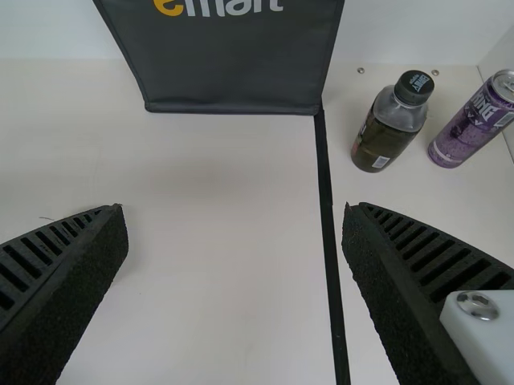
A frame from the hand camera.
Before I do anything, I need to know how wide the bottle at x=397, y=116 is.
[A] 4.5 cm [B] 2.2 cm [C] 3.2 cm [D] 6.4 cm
D
